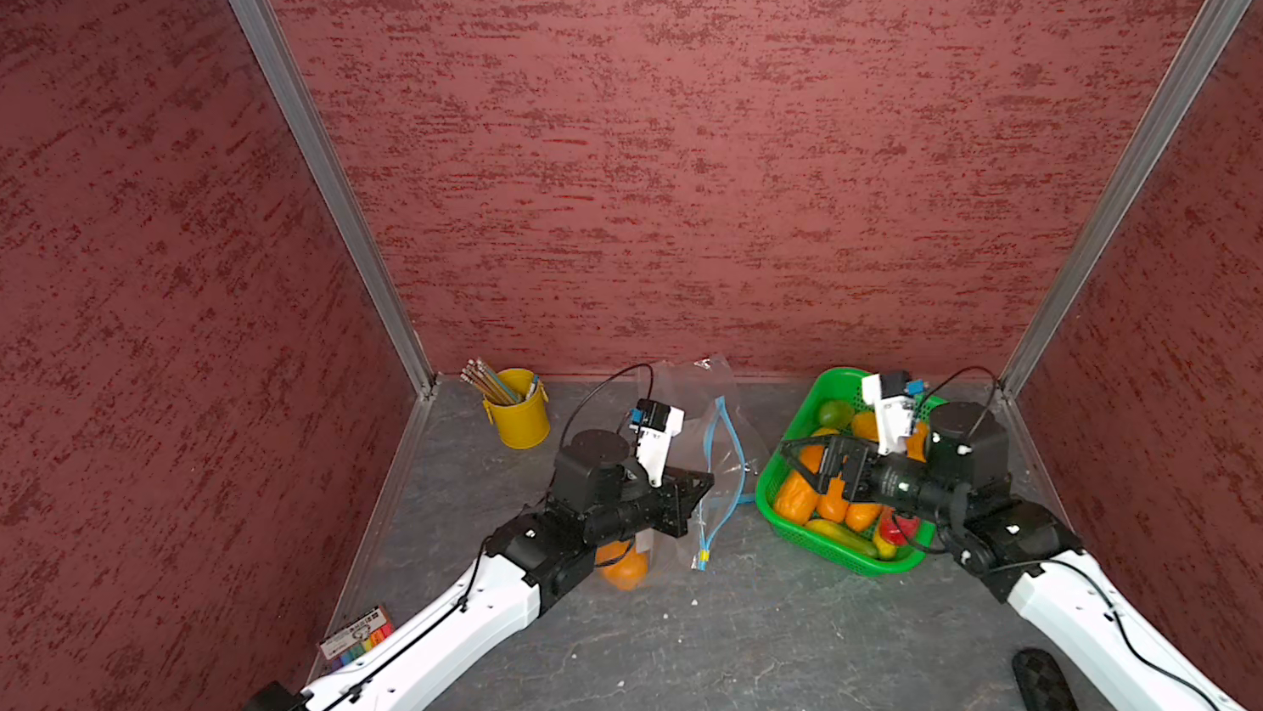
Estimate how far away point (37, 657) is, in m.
0.529
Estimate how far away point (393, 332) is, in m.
1.144
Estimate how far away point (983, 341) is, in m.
1.193
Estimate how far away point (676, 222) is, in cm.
98.7
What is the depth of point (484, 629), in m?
0.499
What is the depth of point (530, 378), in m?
1.080
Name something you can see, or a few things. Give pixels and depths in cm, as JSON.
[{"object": "sticks in yellow cup", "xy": [474, 371], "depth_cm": 99.8}]
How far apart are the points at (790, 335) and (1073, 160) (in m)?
0.508
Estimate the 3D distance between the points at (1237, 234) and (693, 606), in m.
0.857
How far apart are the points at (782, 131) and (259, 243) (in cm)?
71.7
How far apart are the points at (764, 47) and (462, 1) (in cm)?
38.1
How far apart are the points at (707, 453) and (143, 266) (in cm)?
62.7
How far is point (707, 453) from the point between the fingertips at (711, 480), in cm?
3.5
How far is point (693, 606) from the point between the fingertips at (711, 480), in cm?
26.9
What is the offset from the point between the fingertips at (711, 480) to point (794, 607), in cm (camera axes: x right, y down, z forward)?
13.3, 20.6, 17.8
